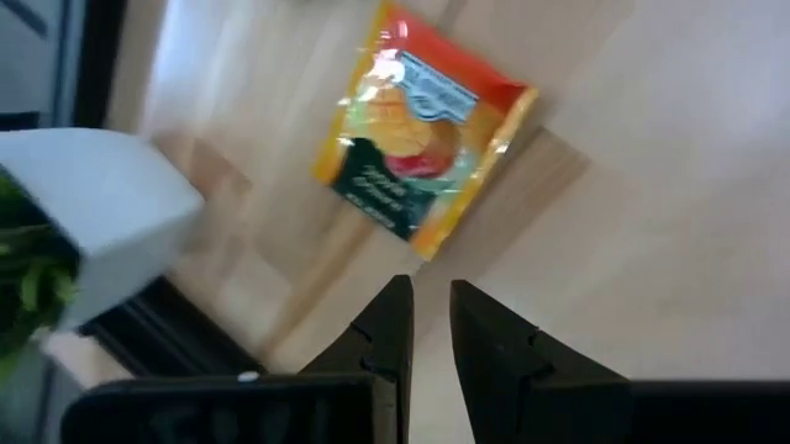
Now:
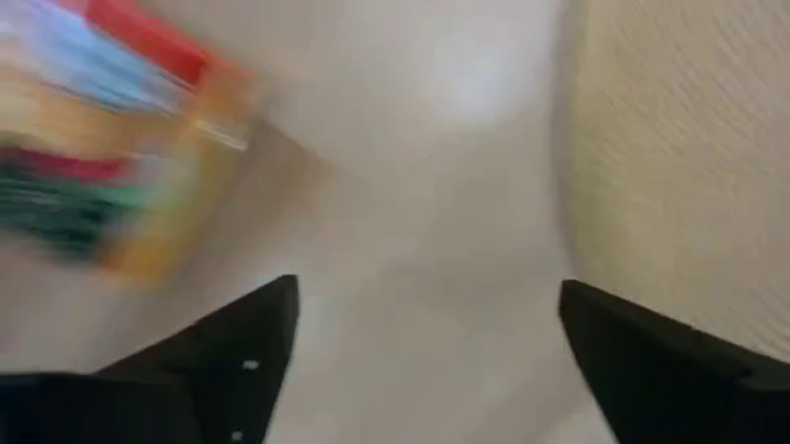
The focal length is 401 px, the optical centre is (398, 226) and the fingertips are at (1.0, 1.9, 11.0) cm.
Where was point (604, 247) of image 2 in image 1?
out of view
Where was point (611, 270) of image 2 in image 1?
out of view
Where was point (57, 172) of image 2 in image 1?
[405, 172]
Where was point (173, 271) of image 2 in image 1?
[444, 245]
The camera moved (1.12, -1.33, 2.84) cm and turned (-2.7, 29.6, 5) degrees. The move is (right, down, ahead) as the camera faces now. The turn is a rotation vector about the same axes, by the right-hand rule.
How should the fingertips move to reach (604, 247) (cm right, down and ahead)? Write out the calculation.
In image 1: out of view, so can't triangulate
Depth by eye ≈ 17.0 cm
Right of the camera = (x - centre x) · depth / focal length = (604 - 398) · 17.0 / 401 = 8.7 cm
Down from the camera = (y - centre y) · depth / focal length = (247 - 226) · 17.0 / 401 = 0.9 cm
From the fingertips = (right, down, depth) - fingertips = (8.7, 0.9, 17.0) - (1.0, 1.9, 11.0) = (7.7, -1.0, 6.0) cm
Would the fingertips close on that exact spot? no
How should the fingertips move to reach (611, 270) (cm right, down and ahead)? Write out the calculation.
In image 1: out of view, so can't triangulate
Depth by eye ≈ 17.4 cm
Right of the camera = (x - centre x) · depth / focal length = (611 - 398) · 17.4 / 401 = 9.2 cm
Down from the camera = (y - centre y) · depth / focal length = (270 - 226) · 17.4 / 401 = 1.9 cm
From the fingertips = (right, down, depth) - fingertips = (9.2, 1.9, 17.4) - (1.0, 1.9, 11.0) = (8.2, 0.0, 6.4) cm
Would the fingertips close on that exact spot? no
